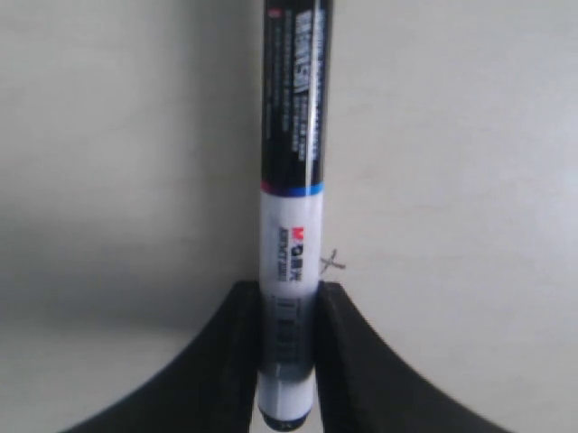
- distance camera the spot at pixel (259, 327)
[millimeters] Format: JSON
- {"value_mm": 106}
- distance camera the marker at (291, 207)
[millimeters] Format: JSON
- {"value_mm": 100}
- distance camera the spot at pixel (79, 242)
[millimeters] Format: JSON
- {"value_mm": 118}
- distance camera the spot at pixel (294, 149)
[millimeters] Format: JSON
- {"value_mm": 96}
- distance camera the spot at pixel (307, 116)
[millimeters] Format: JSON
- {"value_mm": 95}
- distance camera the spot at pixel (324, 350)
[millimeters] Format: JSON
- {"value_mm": 96}
